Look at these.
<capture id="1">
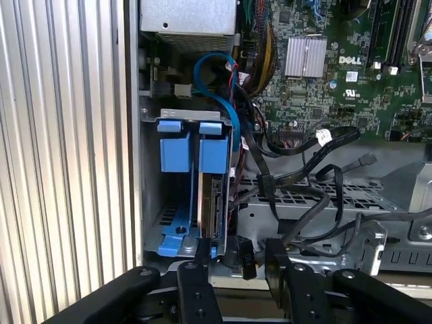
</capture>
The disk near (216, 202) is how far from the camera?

22.0 cm

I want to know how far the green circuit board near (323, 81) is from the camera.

31.5 cm

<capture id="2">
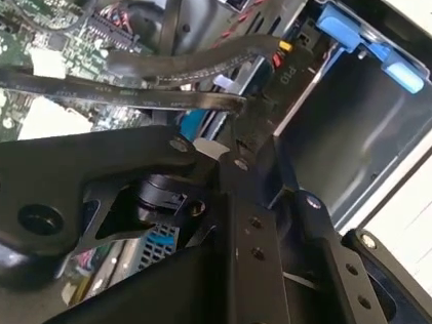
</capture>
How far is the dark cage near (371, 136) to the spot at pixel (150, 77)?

12.5 cm

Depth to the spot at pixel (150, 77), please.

12.3 cm

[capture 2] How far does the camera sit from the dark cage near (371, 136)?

19.9 cm

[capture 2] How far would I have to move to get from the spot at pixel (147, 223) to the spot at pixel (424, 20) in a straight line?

11.2 cm

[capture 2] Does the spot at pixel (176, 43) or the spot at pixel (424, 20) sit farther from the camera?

the spot at pixel (176, 43)

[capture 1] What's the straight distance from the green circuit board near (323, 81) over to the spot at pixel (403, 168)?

13.0 cm

